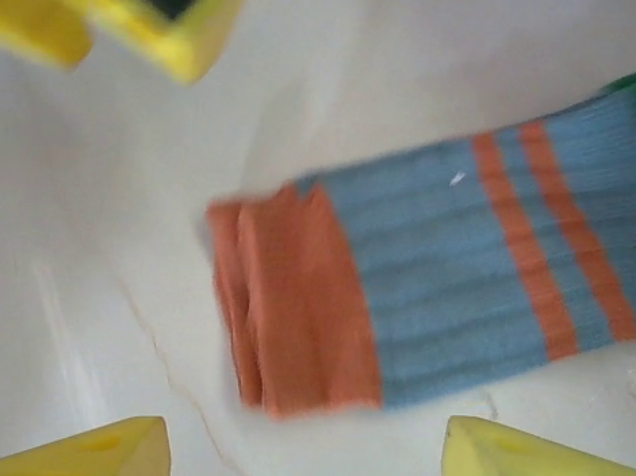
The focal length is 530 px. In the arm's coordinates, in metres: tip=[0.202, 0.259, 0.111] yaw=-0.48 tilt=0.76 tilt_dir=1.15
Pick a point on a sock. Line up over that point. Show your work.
Sock: pixel (505, 261)
Where the gripper would land: (319, 429)
Error right in the image ≈ 0.066 m
Error up in the image ≈ 0.057 m
Image right, in the arm's axes = (cos(yaw), sin(yaw)) = (cos(-0.48), sin(-0.48)) = (0.887, -0.462)
Image up, in the arm's axes = (-sin(yaw), cos(yaw)) = (0.462, 0.887)
Move = error right × image right + error up × image up = 0.066 × (0.887, -0.462) + 0.057 × (0.462, 0.887) = (0.085, 0.020) m
New position = tip + move = (0.202, 0.259) + (0.085, 0.020) = (0.287, 0.279) m
Length of the move = √(0.085² + 0.020²) = 0.087 m
Lined up already (within 0.02 m)? 0.087 ≥ 0.02, so no
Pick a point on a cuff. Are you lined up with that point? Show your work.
Cuff: pixel (294, 302)
Where the gripper would land: (319, 429)
Error right in the image ≈ -0.008 m
Error up in the image ≈ 0.042 m
Image right, in the arm's axes = (cos(yaw), sin(yaw)) = (cos(-0.48), sin(-0.48)) = (0.887, -0.462)
Image up, in the arm's axes = (-sin(yaw), cos(yaw)) = (0.462, 0.887)
Move = error right × image right + error up × image up = -0.008 × (0.887, -0.462) + 0.042 × (0.462, 0.887) = (0.012, 0.041) m
New position = tip + move = (0.202, 0.259) + (0.012, 0.041) = (0.214, 0.300) m
Length of the move = √(0.012² + 0.041²) = 0.043 m
Lined up (within 0.02 m)? 0.043 ≥ 0.02, so no
